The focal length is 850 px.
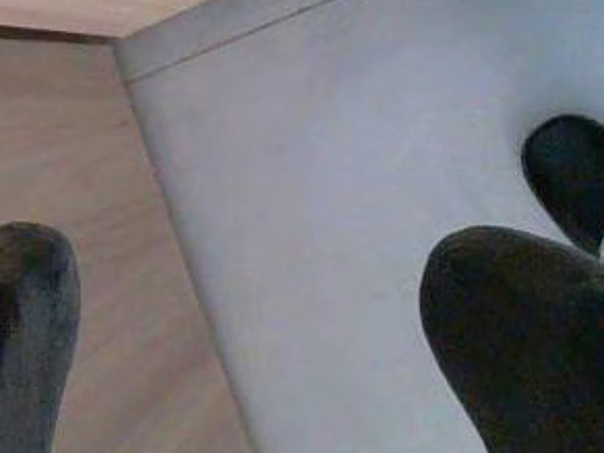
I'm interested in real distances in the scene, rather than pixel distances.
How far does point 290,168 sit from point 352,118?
0.220 ft

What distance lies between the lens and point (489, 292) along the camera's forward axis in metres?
0.090

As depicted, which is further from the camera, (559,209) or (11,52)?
(559,209)

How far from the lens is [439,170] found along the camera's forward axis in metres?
0.680

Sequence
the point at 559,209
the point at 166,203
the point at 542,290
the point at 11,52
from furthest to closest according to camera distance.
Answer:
the point at 166,203
the point at 559,209
the point at 11,52
the point at 542,290

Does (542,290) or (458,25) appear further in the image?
(458,25)

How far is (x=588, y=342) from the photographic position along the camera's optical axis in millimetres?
73

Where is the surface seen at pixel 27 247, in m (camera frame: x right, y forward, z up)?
(-0.029, 0.087, -0.002)

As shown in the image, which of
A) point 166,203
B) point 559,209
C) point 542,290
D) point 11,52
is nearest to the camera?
point 542,290

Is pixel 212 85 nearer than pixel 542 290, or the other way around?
pixel 542 290

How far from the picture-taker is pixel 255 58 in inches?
27.47

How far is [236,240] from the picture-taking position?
731 mm

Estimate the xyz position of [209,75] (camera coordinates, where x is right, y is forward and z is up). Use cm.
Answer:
(-8.0, 70.9, 12.9)

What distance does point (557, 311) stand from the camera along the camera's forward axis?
78mm

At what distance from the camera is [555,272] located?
0.084 meters

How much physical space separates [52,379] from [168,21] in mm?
659

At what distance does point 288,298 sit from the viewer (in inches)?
28.71

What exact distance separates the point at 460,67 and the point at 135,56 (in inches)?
10.83

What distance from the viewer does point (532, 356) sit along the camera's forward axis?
81 mm

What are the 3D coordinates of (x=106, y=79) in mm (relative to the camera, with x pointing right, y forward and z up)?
(-164, 683, 122)

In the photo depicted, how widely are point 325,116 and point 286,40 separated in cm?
7.1

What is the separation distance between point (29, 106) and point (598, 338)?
52.9 centimetres

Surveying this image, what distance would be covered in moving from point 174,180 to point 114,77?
0.105 metres
